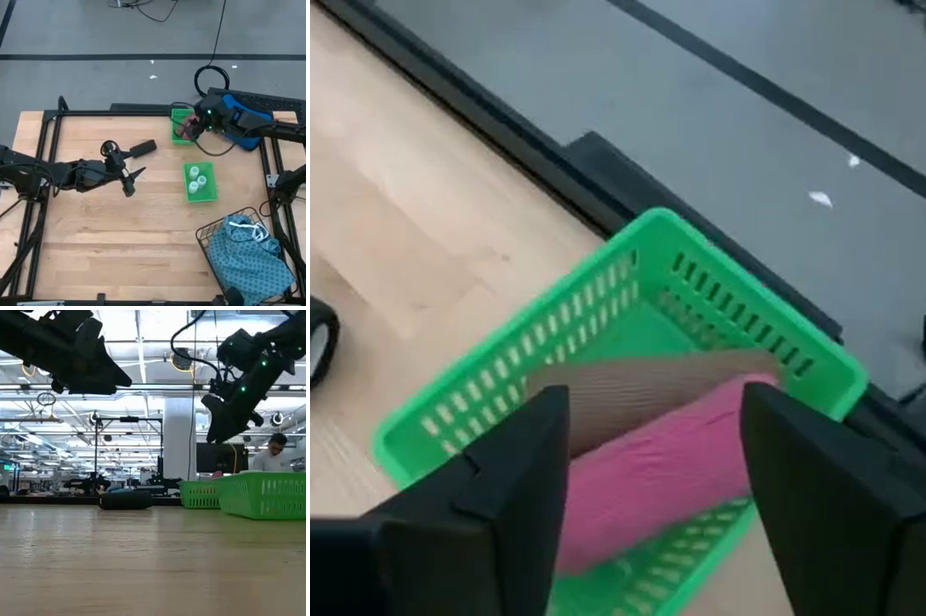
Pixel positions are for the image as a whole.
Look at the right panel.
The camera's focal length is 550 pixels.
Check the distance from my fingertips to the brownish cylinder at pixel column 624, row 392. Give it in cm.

11.0

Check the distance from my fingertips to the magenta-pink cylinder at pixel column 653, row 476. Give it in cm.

8.6

